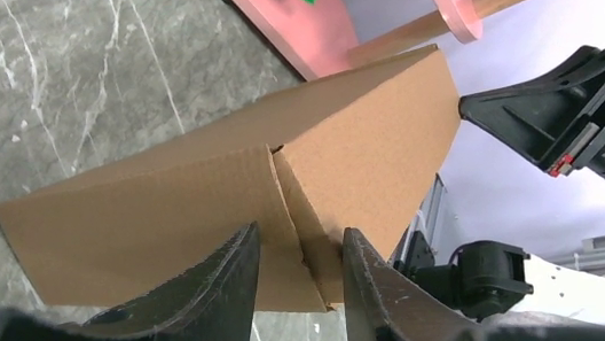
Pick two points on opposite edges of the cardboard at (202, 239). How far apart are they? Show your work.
Physical size ≈ 26.5 cm
Edges: (48, 302), (452, 139)
Size in pixels = √((452 − 48)² + (302 − 139)²) = 436 px
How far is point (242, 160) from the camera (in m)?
0.147
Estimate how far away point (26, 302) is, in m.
0.240
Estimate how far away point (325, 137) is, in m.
0.164
